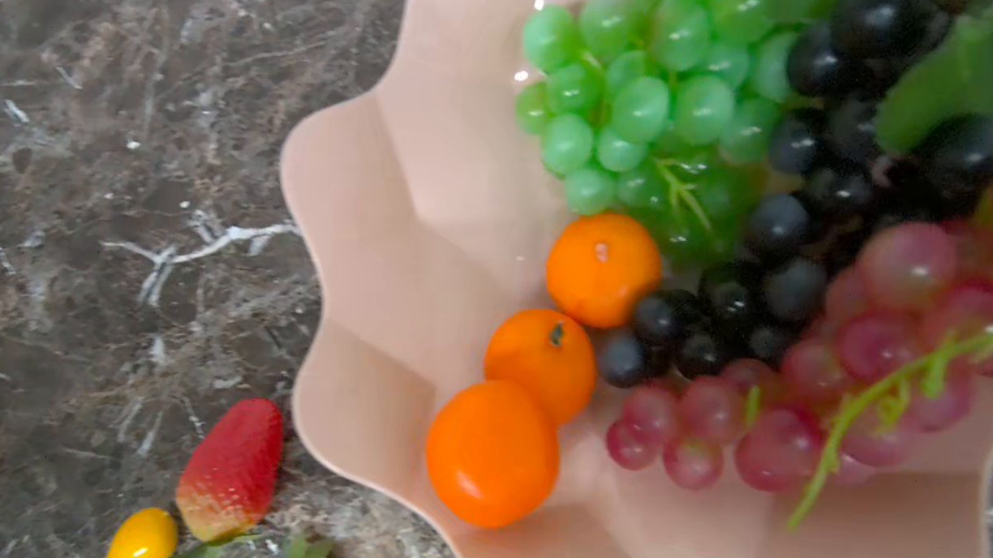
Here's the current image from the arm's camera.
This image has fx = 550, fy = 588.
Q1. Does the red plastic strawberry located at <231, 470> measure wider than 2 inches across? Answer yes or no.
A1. No.

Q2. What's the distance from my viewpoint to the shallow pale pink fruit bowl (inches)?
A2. Its depth is about 9 inches.

